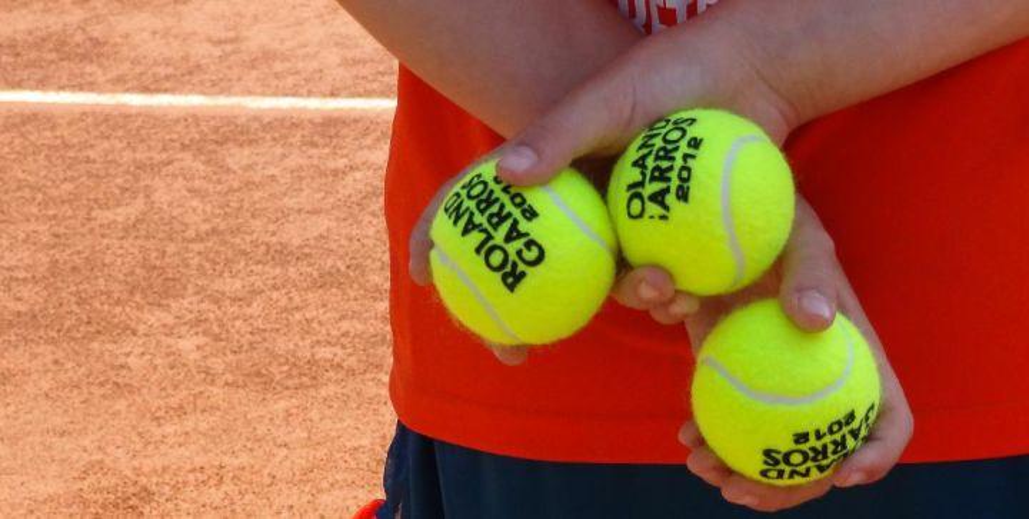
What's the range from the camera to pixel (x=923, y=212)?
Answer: about 93.0 cm
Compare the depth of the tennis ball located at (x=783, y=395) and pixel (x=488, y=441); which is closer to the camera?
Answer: the tennis ball located at (x=783, y=395)
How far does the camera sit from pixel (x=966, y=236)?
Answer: about 93.1 cm
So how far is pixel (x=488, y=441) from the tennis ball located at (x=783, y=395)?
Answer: about 17.3 cm
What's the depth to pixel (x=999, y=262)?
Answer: about 93.2 cm
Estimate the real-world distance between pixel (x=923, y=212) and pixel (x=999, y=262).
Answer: about 3.5 cm
